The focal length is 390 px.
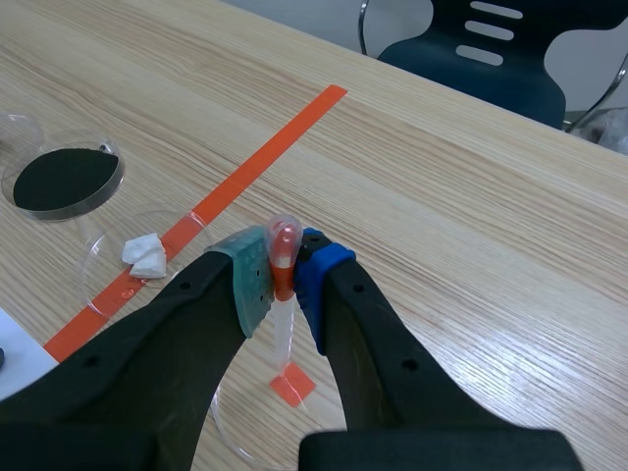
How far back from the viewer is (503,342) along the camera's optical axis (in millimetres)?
241

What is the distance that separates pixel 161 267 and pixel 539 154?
0.320m

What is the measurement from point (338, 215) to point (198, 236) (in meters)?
0.105

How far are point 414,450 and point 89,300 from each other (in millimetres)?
269

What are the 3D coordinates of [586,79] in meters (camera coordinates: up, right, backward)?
(0.384, 0.665, -0.945)

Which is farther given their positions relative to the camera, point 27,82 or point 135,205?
point 27,82

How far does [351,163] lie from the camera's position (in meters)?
0.324

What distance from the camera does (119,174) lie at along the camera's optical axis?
1.030 ft

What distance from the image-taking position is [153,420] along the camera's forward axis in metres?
0.069

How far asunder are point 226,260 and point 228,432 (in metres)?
0.158

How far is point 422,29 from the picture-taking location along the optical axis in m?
0.910

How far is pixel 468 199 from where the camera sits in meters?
0.303

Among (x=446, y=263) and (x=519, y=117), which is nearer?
(x=446, y=263)

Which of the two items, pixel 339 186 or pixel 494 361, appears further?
pixel 339 186

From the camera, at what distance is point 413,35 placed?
0.926m

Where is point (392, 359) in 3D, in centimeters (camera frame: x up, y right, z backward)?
(-2.2, 1.3, -6.7)

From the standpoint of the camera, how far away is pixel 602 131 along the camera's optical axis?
129.3 cm

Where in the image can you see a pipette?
[282, 329]
